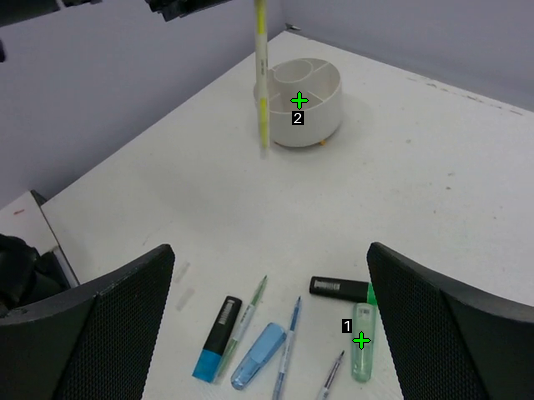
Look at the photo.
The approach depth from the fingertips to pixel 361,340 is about 1.4 in.
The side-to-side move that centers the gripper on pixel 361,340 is 4.0 in right.
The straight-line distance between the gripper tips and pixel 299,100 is 16.8 in.
